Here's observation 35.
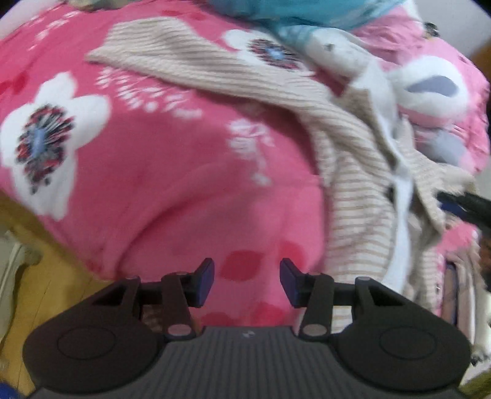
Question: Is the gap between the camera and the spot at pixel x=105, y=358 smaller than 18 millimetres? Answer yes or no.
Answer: no

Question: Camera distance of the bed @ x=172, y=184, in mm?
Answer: The depth is 247 millimetres.

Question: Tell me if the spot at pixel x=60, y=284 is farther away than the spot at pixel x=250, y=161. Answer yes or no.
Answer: no

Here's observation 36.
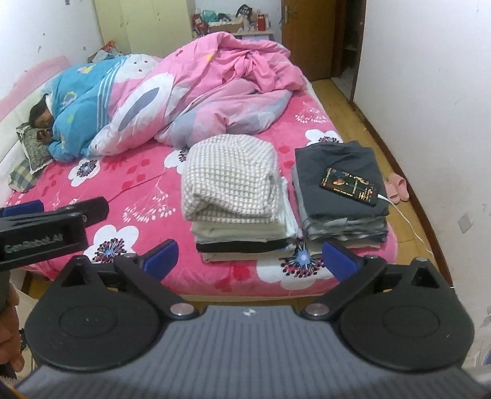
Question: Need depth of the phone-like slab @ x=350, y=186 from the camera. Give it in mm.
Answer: The phone-like slab @ x=350, y=186 sits about 559 millimetres away.

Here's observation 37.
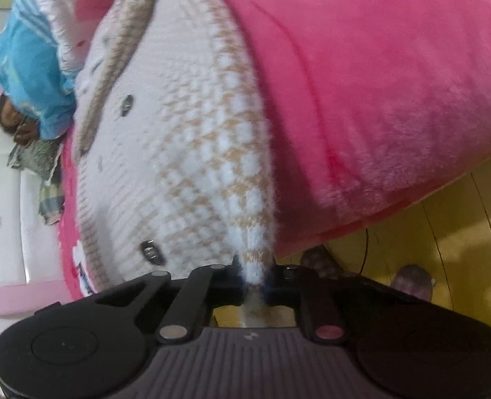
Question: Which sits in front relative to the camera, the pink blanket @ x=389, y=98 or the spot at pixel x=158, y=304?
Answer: Going with the spot at pixel x=158, y=304.

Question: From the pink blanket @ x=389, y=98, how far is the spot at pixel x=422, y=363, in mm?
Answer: Around 109 millimetres, point to point.

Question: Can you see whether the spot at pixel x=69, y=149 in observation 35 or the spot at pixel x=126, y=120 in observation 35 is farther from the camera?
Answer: The spot at pixel x=126, y=120 in observation 35.

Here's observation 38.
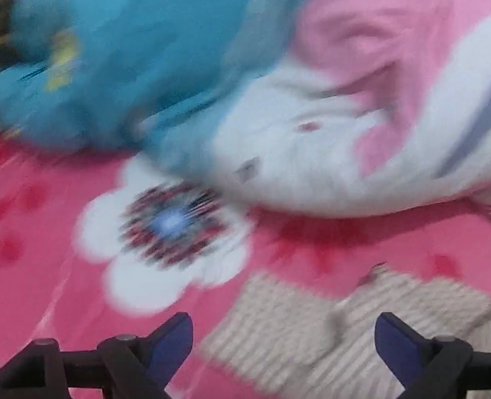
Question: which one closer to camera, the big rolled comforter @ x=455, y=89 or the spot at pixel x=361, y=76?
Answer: That would be the big rolled comforter @ x=455, y=89.

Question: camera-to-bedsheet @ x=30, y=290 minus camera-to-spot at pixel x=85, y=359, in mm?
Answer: The bedsheet @ x=30, y=290 is farther by 321 millimetres.

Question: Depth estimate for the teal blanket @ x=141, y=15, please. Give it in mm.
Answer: Estimated at 378 millimetres.

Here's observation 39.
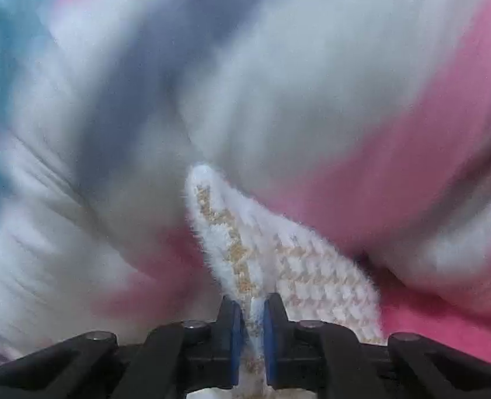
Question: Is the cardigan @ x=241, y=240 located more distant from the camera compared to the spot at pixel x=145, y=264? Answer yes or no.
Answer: no

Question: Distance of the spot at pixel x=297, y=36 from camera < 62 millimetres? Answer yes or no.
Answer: no

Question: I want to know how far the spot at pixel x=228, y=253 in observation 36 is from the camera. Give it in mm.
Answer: Maybe 591 millimetres.

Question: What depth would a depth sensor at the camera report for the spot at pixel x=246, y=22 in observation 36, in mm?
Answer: Roughly 1884 millimetres.

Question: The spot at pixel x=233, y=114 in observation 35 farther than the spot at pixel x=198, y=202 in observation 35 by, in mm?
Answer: Just about 54 millimetres.

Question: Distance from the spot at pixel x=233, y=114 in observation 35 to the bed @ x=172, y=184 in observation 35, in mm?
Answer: It comes to 140 millimetres.

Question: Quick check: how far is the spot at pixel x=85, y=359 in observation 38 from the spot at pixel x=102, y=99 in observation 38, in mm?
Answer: Straight line: 400 millimetres.

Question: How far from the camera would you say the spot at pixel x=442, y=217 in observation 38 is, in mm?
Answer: About 467 millimetres.

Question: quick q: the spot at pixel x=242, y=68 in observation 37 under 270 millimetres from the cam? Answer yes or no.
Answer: yes

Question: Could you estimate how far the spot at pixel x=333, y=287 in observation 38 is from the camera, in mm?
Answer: Estimated at 412 millimetres.

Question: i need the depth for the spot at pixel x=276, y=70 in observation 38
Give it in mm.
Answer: 466 millimetres.

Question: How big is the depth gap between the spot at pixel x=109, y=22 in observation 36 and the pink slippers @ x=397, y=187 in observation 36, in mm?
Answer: That's about 274 millimetres.

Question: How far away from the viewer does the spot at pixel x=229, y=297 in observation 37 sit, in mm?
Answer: Somewhere near 90 millimetres.

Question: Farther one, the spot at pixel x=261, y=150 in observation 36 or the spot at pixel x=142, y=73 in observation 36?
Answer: That would be the spot at pixel x=142, y=73 in observation 36.

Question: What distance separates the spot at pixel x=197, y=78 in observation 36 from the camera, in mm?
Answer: The spot at pixel x=197, y=78 in observation 36 sits about 927 millimetres away.

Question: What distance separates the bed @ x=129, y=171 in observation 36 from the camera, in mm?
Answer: Estimated at 895 millimetres.

